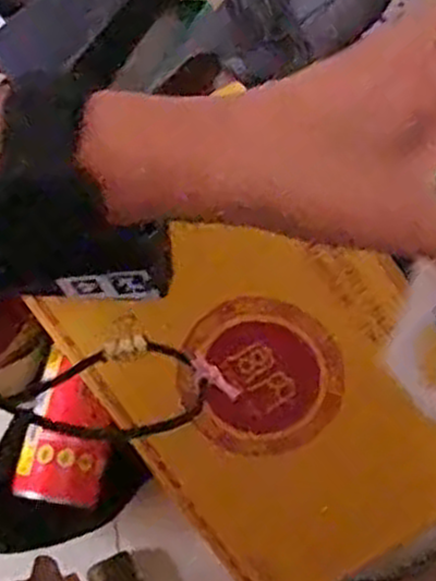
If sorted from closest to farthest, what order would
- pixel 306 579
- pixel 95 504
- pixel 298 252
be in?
pixel 298 252 < pixel 306 579 < pixel 95 504

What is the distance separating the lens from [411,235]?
11.54 inches

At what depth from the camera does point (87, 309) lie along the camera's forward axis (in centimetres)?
55.0

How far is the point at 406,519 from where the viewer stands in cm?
57.9

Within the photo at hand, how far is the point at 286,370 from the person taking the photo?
56.0cm

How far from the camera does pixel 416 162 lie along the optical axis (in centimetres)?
28.2

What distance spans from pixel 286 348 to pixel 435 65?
12.03 inches

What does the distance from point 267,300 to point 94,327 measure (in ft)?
0.371

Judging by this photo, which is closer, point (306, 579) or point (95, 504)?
point (306, 579)

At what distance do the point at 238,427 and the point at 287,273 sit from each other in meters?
0.111

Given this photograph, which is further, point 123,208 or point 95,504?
point 95,504

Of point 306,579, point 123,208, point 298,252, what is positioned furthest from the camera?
point 306,579

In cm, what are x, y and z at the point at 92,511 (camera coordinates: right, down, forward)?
(-9.4, 16.6, 67.0)

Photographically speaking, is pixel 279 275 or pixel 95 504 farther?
pixel 95 504

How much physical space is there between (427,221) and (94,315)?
30.6 cm

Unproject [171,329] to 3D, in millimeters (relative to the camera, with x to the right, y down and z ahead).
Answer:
(-30, 25, 562)

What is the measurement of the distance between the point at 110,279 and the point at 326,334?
252 mm

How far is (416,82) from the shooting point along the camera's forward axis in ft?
0.903

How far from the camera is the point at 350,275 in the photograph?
21.47 inches

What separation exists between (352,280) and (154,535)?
29.6 cm

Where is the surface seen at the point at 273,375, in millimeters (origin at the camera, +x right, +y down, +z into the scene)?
(37, 55, 562)

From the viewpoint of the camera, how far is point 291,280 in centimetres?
54.6

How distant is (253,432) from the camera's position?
574 mm
